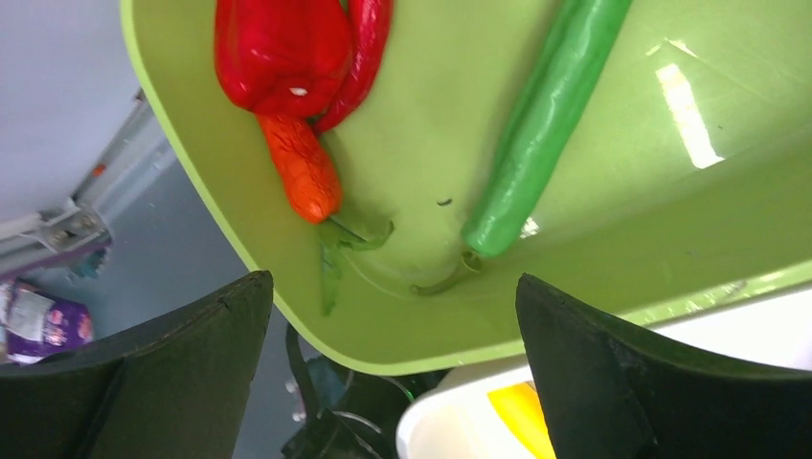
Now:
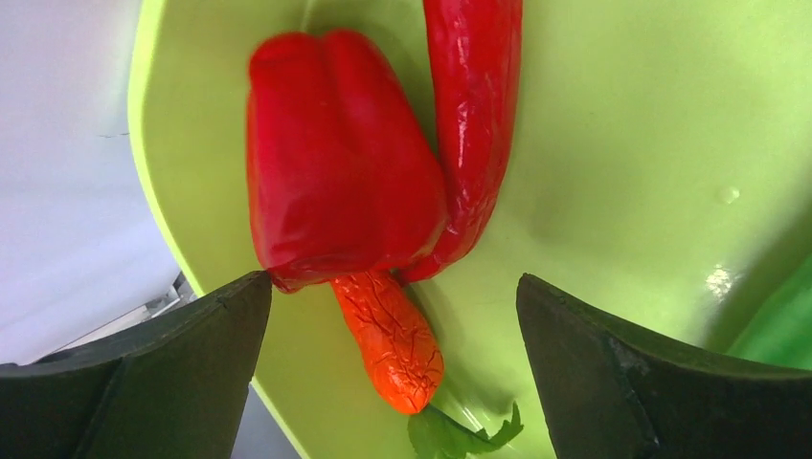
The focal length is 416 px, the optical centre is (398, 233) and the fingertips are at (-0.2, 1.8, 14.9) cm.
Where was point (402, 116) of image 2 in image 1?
out of view
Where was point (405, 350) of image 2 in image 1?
[317, 169]
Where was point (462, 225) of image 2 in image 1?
[359, 72]
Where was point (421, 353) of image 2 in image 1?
[328, 173]
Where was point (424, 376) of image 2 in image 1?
[329, 188]
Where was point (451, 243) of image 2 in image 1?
[352, 90]
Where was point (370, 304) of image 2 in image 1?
[291, 138]
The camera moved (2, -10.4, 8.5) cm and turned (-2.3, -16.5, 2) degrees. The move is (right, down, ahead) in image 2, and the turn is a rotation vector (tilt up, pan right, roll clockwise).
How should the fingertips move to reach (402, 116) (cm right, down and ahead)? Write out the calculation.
In image 1: out of view, so can't triangulate
Depth ≈ 13.5 cm
Right of the camera = (x − centre x) × depth ÷ focal length = (402 − 398) × 13.5 ÷ 416 = 0.1 cm
Down from the camera = (y − centre y) × depth ÷ focal length = (116 − 233) × 13.5 ÷ 416 = -3.8 cm
From the fingertips = (right, down, depth) − fingertips = (0.1, -3.8, 13.5) − (-0.2, 1.8, 14.9) = (0.3, -5.6, -1.4) cm
Between the fingers? no
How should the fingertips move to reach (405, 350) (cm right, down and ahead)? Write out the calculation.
In image 1: (317, 169)
Lens distortion: small
Corrected for the turn = (317, 169) rotated by (2.3, 16.5, -2) degrees = (435, 154)
Shift in y = 154 − 350 = -196 px
Pixels from centre = 154 − 233 = -79 px
Depth = (focal length × move down − pixels from centre × move ahead) ÷ shift = (416 × (-10.4) − (-79) × 8.5) ÷ (-196) = (-4326.4 − (-671.5)) ÷ (-196) = -3654.9 ÷ (-196) = 18.6 cm
Right of the camera = (x − centre x) × depth ÷ focal length = (405 − 398) × 18.6 ÷ 416 = 0.3 cm
Down from the camera = (y − centre y) × depth ÷ focal length = (350 − 233) × 18.6 ÷ 416 = 5.2 cm
From the fingertips = (right, down, depth) − fingertips = (0.3, 5.2, 18.6) − (-0.2, 1.8, 14.9) = (0.5, 3.4, 3.7) cm
Between the fingers? no
